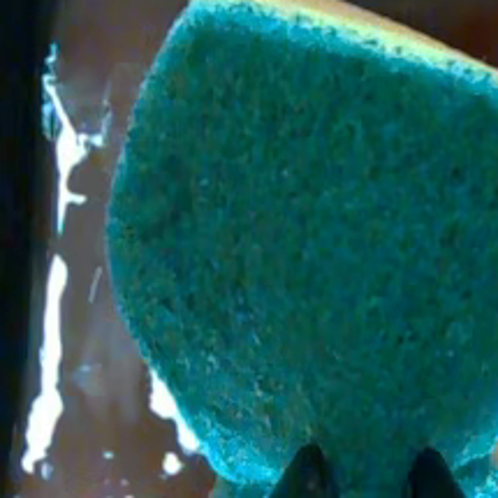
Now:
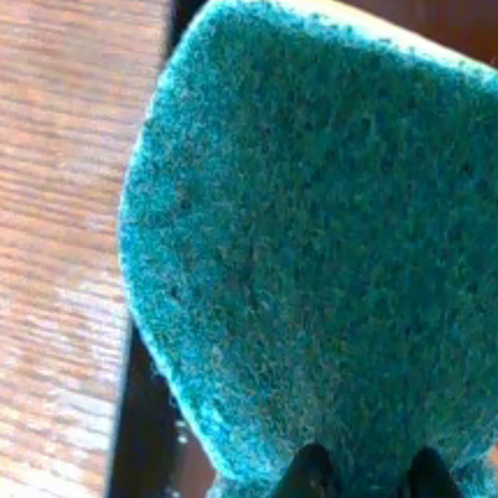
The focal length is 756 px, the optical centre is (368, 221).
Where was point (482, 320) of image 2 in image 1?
moved
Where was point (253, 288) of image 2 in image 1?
moved
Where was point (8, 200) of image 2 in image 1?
out of view
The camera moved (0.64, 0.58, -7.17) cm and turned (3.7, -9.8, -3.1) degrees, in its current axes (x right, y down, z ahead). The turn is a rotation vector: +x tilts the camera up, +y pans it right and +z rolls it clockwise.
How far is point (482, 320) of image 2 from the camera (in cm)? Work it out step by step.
Same point in image 1: it moved, so can't triangulate
Depth ≈ 8.9 cm
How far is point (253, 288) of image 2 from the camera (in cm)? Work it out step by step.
Same point in image 1: it moved, so can't triangulate
Depth ≈ 9.2 cm
